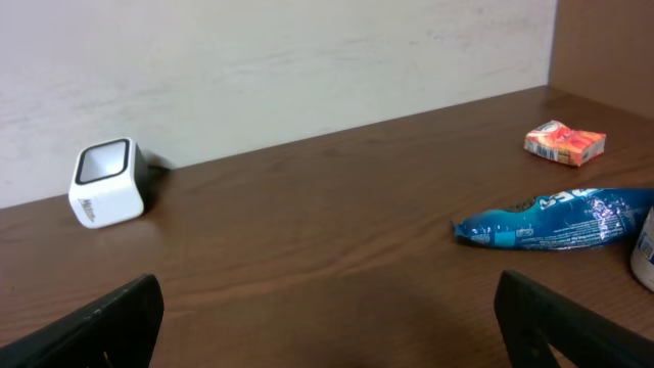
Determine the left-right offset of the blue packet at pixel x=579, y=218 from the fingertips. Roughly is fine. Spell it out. Right twenty-three centimetres
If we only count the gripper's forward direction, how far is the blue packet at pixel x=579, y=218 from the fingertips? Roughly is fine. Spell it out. Nineteen centimetres
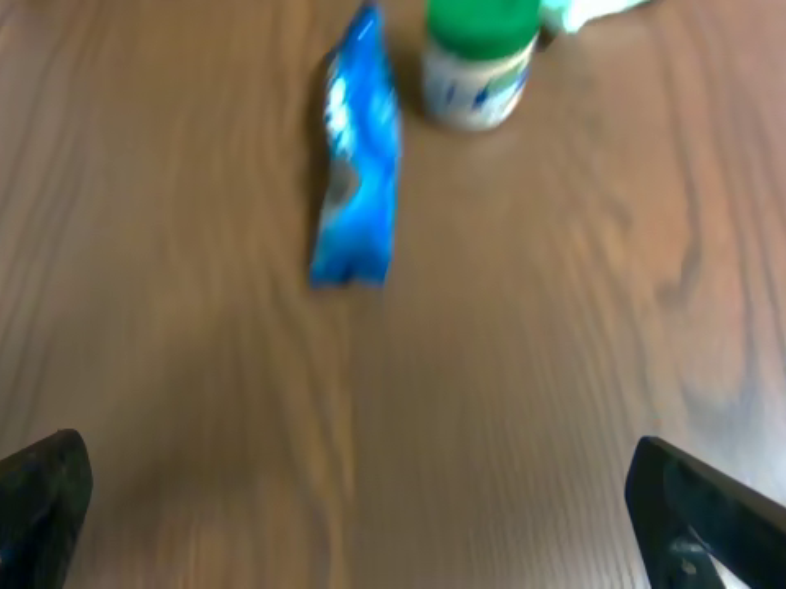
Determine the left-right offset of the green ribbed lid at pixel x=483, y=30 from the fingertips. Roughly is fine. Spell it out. Right seven centimetres
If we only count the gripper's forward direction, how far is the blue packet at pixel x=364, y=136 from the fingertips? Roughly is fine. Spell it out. Twenty-seven centimetres
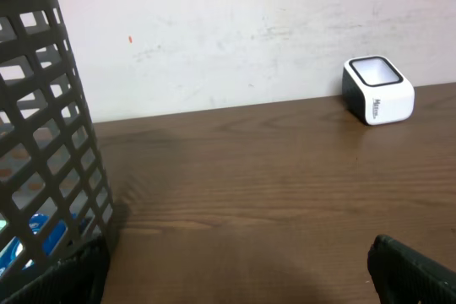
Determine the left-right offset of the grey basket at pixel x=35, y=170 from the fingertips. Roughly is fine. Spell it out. Left fourteen centimetres
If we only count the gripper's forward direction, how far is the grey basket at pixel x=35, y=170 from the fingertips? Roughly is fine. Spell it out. Nine centimetres
